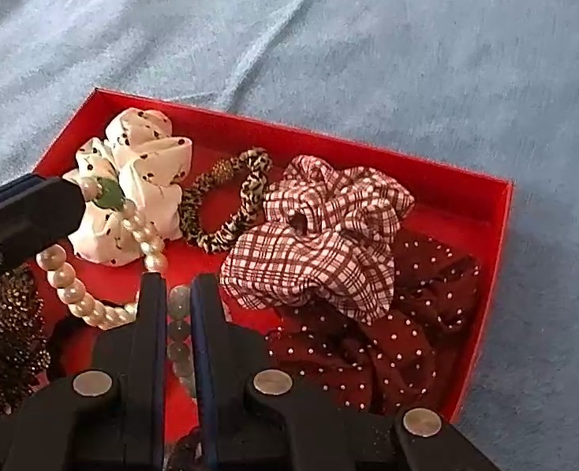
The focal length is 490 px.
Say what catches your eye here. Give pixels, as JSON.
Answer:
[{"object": "pearl strand", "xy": [76, 295]}]

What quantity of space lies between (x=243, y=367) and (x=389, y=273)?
9.2 cm

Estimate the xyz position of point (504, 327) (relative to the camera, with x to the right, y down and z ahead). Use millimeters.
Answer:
(100, 44, 204)

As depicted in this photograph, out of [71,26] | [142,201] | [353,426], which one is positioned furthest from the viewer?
[71,26]

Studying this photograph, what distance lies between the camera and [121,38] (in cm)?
33.6

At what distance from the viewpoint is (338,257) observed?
0.15m

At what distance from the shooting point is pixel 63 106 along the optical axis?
0.31 meters

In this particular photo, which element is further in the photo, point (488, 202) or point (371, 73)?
point (371, 73)

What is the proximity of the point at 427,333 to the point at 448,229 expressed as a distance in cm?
6.4

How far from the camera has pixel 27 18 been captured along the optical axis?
39.3 centimetres

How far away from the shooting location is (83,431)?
71mm

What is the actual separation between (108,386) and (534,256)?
205mm

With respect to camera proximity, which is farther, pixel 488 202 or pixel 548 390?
pixel 488 202

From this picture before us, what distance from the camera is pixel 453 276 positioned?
7.54 inches

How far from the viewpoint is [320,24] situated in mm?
310

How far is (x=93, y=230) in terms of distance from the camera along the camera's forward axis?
8.67 inches

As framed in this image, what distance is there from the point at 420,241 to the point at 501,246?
35mm

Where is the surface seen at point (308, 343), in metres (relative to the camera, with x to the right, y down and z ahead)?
(0.008, 0.042, 0.185)
